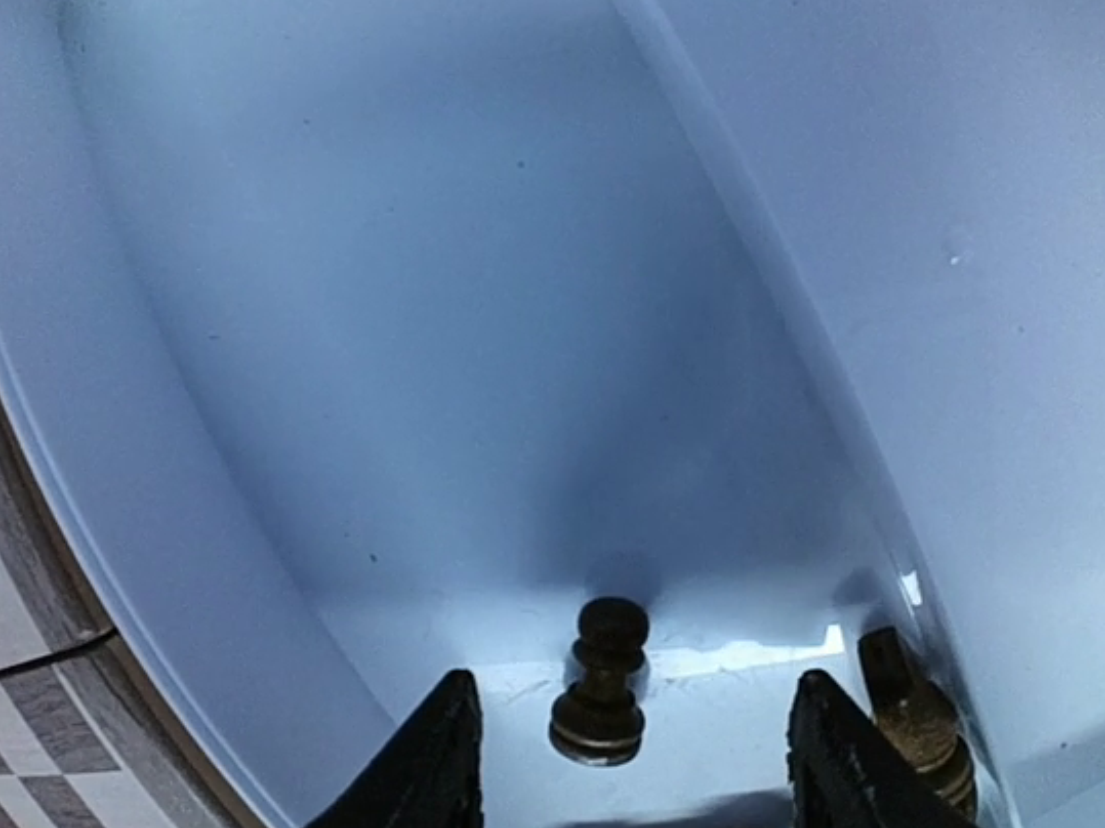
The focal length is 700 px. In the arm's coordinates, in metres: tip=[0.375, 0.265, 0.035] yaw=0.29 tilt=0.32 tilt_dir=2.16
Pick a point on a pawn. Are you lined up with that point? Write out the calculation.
Pawn: at (599, 722)
Where the gripper would land: (643, 664)
Offset right in the image ≈ -0.007 m
Offset up in the image ≈ -0.008 m
Image right, in the arm's axes = (cos(yaw), sin(yaw)) = (cos(0.29), sin(0.29)) = (0.958, 0.286)
Image up, in the arm's axes = (-sin(yaw), cos(yaw)) = (-0.286, 0.958)
Move = offset right * image right + offset up * image up = -0.007 * (0.958, 0.286) + (-0.008) * (-0.286, 0.958) = (-0.004, -0.010) m
Target = tip + move = (0.375, 0.265) + (-0.004, -0.010) = (0.371, 0.255) m
Length of the move = sqrt((-0.004)^2 + (-0.010)^2) = 0.011 m
Lined up (within 0.02 m)? 0.011 < 0.02, so yes
